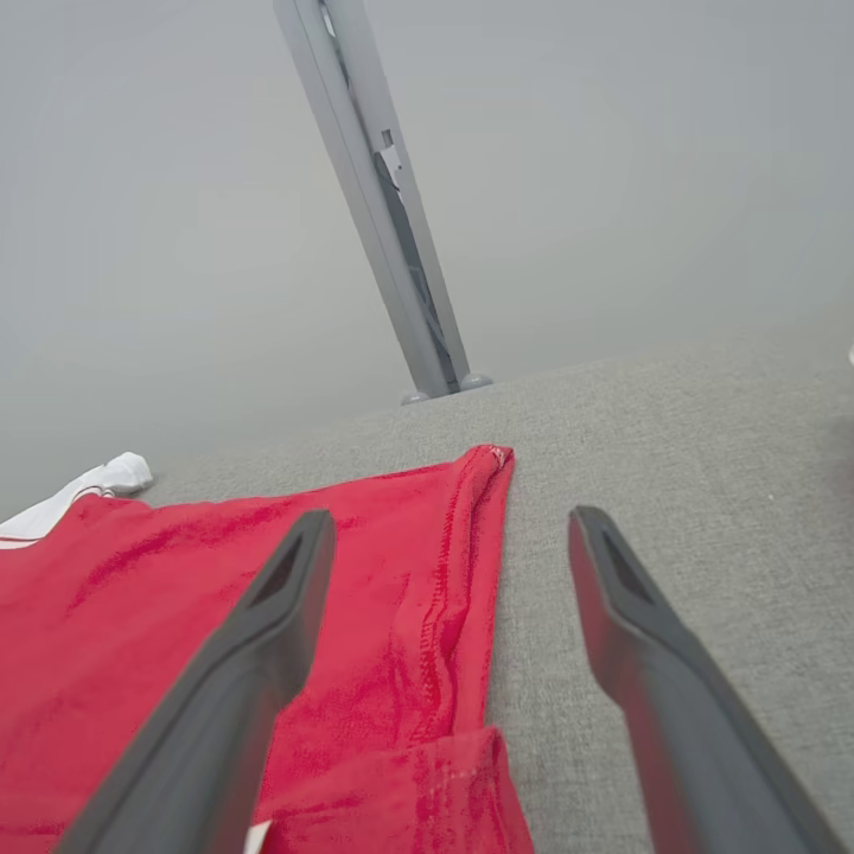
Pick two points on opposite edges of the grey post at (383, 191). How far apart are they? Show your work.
Real span ≈ 7.2 cm
Edges: (348, 203), (416, 180)
Apparent span = √((416 − 348)² + (203 − 180)²) = 72 px
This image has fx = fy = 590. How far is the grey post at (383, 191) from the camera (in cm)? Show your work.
Depth = focal length × real span ÷ apparent span = 590 × 7.2 ÷ 72 = 59.0 cm
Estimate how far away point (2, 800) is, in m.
0.19
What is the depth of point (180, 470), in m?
0.41
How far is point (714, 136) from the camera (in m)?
0.53
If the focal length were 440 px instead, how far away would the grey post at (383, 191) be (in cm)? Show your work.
Depth = focal length × real span ÷ apparent span = 440 × 7.2 ÷ 72 = 44.0 cm
